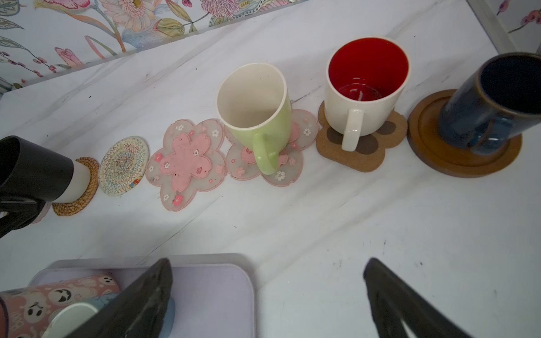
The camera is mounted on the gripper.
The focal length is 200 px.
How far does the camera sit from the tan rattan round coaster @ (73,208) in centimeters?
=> 35.2
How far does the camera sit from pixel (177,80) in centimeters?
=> 39.2
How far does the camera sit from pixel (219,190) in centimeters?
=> 30.1
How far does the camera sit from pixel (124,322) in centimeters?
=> 6.7
